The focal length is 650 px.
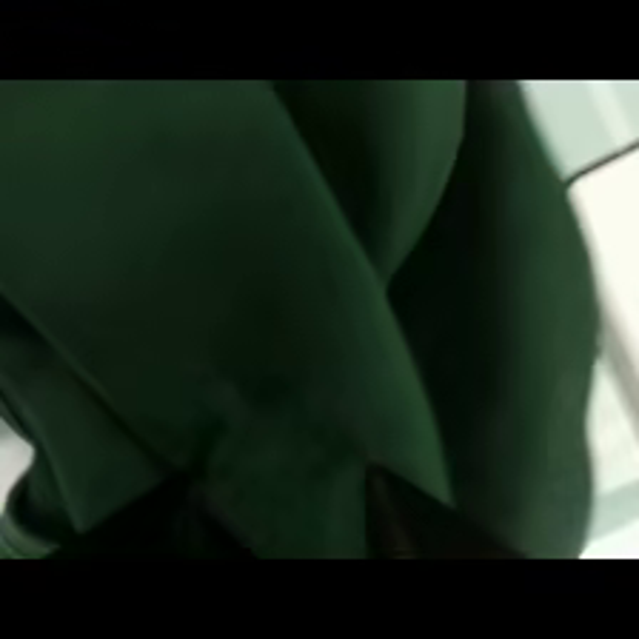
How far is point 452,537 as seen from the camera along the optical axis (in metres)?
0.140

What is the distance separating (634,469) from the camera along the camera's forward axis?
0.249 m

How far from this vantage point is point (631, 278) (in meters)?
0.238
